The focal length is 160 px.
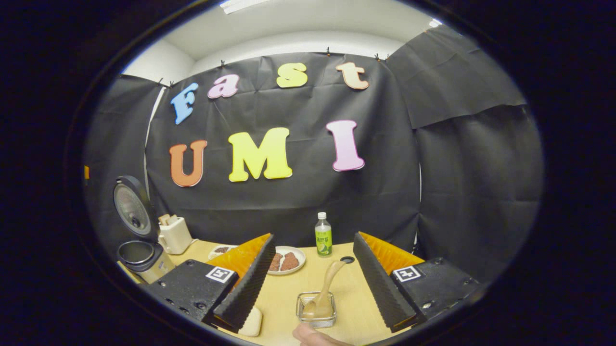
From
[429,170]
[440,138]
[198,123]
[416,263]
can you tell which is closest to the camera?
[416,263]

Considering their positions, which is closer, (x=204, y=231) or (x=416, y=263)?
(x=416, y=263)

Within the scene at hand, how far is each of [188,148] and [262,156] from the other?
0.528 metres

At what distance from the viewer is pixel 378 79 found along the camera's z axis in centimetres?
78.1

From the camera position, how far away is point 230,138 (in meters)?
0.779

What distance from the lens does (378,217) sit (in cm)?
79.4

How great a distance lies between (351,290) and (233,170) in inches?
32.29

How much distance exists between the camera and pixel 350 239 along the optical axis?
799 mm

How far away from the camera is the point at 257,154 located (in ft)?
2.622

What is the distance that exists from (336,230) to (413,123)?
0.858 metres

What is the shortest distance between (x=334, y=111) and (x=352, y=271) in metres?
0.881

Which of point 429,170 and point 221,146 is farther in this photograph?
point 221,146

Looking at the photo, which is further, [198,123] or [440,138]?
[198,123]

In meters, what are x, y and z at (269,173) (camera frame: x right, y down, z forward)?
(-0.213, -0.017, 0.802)

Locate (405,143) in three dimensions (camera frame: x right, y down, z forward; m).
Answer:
(0.562, -0.219, 0.775)

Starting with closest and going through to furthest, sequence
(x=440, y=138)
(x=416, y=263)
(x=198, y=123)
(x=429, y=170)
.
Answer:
(x=416, y=263)
(x=440, y=138)
(x=429, y=170)
(x=198, y=123)

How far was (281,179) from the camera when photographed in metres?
0.801

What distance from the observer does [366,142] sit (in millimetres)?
801

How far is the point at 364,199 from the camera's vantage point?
797mm

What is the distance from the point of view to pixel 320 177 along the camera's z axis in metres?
0.799

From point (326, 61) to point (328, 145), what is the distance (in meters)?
0.758

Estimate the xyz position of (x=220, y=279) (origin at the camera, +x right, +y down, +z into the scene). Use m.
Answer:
(-0.048, 0.062, 0.054)

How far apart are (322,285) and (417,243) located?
76.4cm
